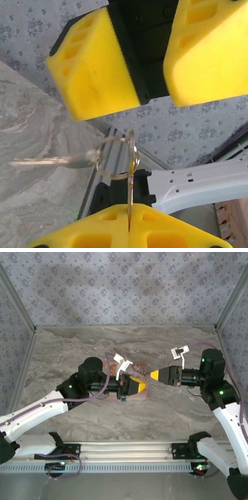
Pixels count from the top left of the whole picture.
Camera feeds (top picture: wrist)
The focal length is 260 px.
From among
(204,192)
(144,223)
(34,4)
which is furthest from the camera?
(34,4)

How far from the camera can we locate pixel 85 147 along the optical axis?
606 mm

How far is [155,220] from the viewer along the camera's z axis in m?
0.077

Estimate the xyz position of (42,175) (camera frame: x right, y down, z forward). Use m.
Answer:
(-0.152, 0.097, 0.480)

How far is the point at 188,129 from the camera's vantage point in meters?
0.702

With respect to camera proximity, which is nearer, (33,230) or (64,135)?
(33,230)

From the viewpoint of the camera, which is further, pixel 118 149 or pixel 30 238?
pixel 118 149

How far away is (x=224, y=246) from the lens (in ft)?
0.208

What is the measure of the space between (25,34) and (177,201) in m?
0.513

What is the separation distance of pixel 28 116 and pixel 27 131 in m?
0.045

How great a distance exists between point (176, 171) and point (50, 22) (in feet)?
1.452

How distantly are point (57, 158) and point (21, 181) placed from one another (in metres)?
0.083

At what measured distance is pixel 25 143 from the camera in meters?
0.499

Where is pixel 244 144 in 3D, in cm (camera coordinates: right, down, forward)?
(31.6, 5.4, 68.0)

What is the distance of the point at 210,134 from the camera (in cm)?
70.4

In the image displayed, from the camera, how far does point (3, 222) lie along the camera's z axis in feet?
1.253

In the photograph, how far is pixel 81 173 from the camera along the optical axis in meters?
0.547

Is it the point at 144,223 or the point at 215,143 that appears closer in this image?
the point at 144,223

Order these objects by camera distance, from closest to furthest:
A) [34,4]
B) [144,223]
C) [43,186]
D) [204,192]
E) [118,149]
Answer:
[144,223] → [204,192] → [43,186] → [34,4] → [118,149]

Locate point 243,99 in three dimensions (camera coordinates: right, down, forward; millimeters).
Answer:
(297, -60, 640)

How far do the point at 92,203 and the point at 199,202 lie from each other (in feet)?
0.635

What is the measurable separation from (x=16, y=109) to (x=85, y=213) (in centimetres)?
25.7

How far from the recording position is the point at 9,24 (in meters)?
0.604
